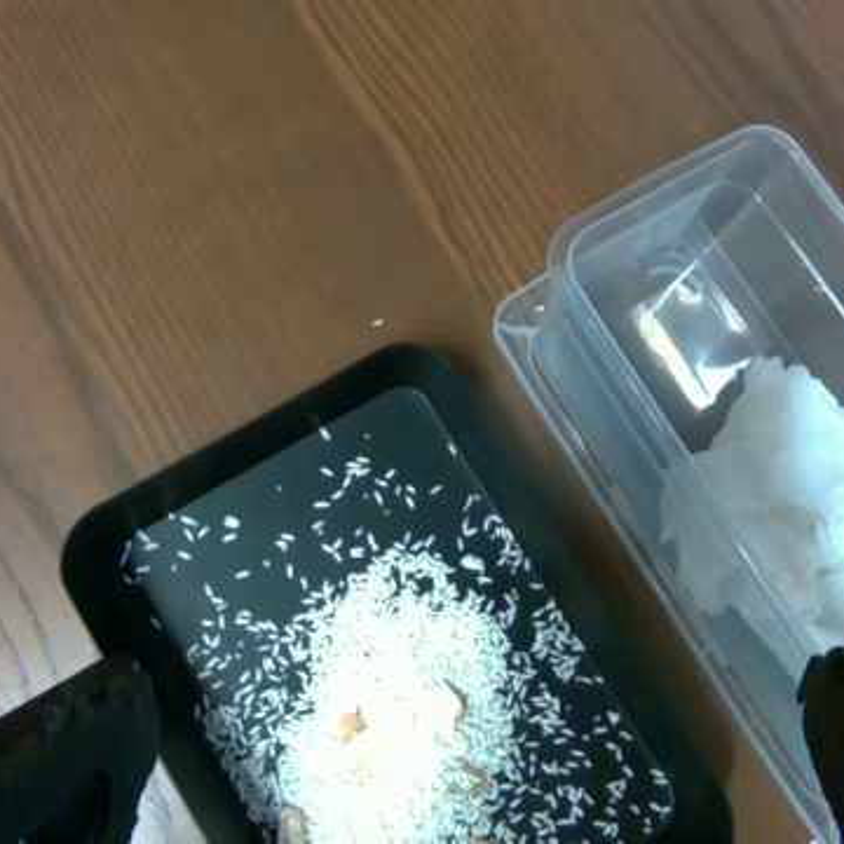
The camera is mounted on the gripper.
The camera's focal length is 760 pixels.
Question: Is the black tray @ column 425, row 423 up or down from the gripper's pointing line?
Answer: Down

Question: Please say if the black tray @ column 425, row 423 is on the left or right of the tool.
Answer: Left

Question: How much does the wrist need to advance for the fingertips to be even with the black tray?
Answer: 27.9 centimeters

